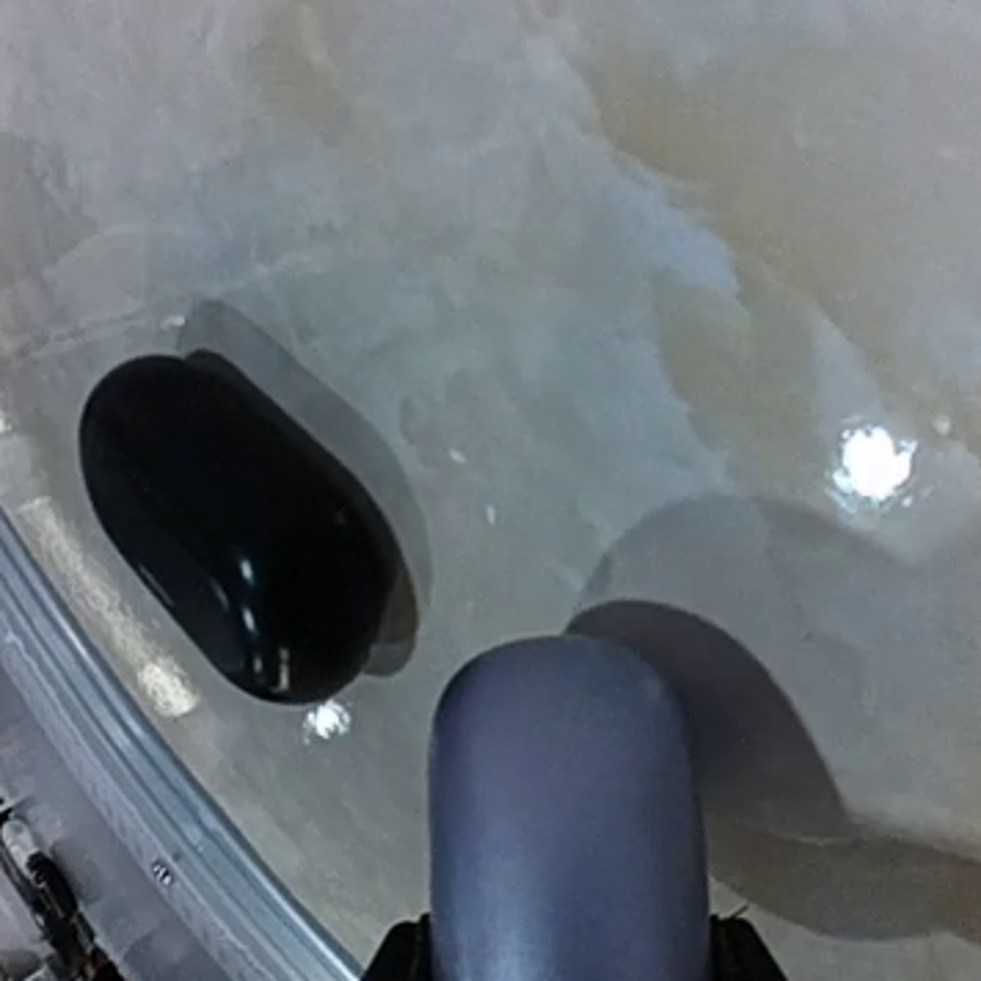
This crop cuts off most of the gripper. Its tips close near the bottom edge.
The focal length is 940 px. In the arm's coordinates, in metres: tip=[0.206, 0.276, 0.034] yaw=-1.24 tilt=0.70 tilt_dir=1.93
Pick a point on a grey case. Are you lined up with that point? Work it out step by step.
Grey case: at (566, 833)
Where the gripper would land, going straight down: (709, 827)
Offset right in the picture: about 0.002 m
Offset up in the picture: about 0.027 m
Picture right, in the arm's axes = (cos(yaw), sin(yaw)) = (cos(-1.24), sin(-1.24)) = (0.325, -0.946)
Picture up, in the arm's axes = (-sin(yaw), cos(yaw)) = (0.946, 0.325)
Move = offset right * picture right + offset up * picture up = 0.002 * (0.325, -0.946) + 0.027 * (0.946, 0.325) = (0.026, 0.007) m
Goal = tip + move = (0.206, 0.276) + (0.026, 0.007) = (0.232, 0.283) m
Distance to move = sqrt(0.026^2 + 0.007^2) = 0.027 m
Lined up (within 0.02 m)? 0.027 >= 0.02, so no
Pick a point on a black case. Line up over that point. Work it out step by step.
Black case: at (243, 527)
Where the gripper would land, going straight down: (709, 827)
Offset right in the picture: about -0.063 m
Offset up in the picture: about 0.031 m
Picture right, in the arm's axes = (cos(yaw), sin(yaw)) = (cos(-1.24), sin(-1.24)) = (0.325, -0.946)
Picture up, in the arm's axes = (-sin(yaw), cos(yaw)) = (0.946, 0.325)
Move = offset right * picture right + offset up * picture up = -0.063 * (0.325, -0.946) + 0.031 * (0.946, 0.325) = (0.009, 0.070) m
Goal = tip + move = (0.206, 0.276) + (0.009, 0.070) = (0.215, 0.346) m
Distance to move = sqrt(0.009^2 + 0.070^2) = 0.071 m
Lined up before the move (within 0.02 m)? 0.071 >= 0.02, so no
